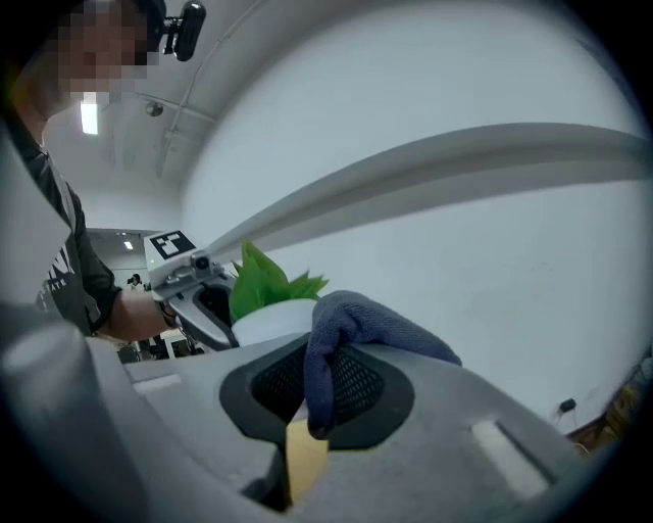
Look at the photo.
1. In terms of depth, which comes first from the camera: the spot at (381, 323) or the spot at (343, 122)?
That would be the spot at (381, 323).
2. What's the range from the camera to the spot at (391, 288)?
The spot at (391, 288) sits about 530 mm away.
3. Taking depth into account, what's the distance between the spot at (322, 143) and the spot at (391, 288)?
I'd say 575 mm.
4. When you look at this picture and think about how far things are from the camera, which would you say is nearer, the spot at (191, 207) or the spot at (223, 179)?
The spot at (223, 179), it seems.
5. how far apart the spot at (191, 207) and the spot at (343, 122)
1921 mm or so.
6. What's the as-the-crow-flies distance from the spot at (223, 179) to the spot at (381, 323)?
Around 1260 mm.
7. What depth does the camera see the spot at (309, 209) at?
Roughly 713 mm.
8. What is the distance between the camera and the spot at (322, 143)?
Estimated at 470 mm.
